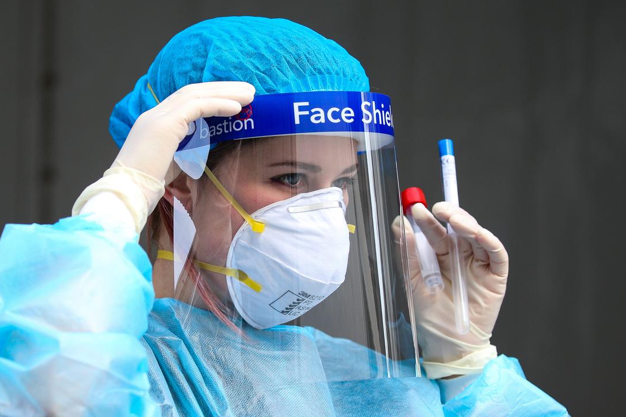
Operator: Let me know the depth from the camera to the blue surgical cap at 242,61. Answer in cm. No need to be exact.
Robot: That's 86 cm.
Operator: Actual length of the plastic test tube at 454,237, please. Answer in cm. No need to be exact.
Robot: 18 cm, roughly.
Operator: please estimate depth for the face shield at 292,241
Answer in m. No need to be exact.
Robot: I'd estimate 0.83 m.
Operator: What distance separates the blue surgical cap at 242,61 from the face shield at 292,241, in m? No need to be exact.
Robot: I get 0.16 m.
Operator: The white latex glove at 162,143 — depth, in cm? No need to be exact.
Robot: Close to 80 cm.
